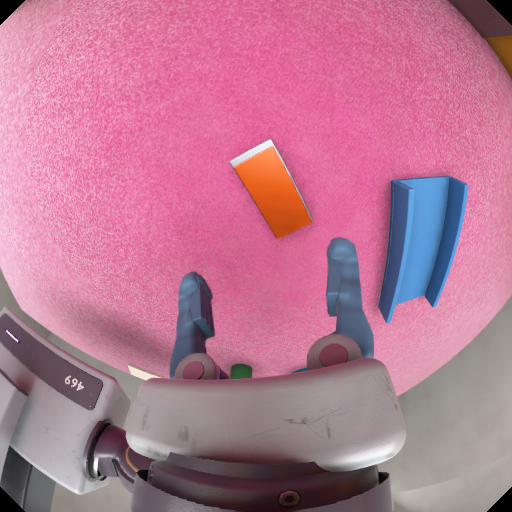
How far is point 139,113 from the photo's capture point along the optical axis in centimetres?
18.3

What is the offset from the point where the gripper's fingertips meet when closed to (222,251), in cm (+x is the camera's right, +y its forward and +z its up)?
(-5.2, 16.5, 1.4)

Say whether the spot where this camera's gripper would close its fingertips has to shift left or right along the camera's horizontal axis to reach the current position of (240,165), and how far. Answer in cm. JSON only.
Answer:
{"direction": "left", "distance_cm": 2.2}

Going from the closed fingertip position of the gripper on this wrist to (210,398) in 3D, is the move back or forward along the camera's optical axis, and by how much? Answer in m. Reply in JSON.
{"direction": "back", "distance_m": 0.080}

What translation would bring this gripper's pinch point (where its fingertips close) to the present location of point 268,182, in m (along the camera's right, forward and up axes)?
(0.008, 0.100, 0.090)

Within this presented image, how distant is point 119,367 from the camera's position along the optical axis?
1.928ft

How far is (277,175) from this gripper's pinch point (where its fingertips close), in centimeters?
13.7

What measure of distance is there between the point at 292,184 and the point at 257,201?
0.148ft

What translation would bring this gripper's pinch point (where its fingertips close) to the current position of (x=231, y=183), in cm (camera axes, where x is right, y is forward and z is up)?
(-3.5, 11.2, 9.4)

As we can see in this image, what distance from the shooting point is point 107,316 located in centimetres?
40.2

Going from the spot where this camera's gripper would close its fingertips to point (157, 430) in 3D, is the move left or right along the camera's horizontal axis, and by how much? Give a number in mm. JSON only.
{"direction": "left", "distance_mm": 31}

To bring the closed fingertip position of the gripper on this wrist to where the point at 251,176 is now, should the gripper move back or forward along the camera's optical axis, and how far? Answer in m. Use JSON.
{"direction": "forward", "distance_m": 0.096}

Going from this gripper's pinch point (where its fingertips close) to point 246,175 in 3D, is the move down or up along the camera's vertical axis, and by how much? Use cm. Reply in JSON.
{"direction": "up", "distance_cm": 9.7}

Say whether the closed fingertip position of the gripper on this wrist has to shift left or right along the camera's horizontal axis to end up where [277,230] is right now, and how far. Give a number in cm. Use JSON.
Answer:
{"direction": "right", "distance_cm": 2.1}

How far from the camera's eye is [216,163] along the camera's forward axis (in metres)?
0.222

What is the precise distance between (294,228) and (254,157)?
0.323 ft

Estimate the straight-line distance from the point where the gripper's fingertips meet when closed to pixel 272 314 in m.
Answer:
0.253

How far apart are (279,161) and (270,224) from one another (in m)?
0.077

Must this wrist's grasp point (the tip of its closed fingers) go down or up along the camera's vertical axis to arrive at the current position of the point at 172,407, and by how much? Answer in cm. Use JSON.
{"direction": "down", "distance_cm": 3.2}

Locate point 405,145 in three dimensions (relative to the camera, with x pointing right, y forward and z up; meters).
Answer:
(0.190, 0.190, 0.141)
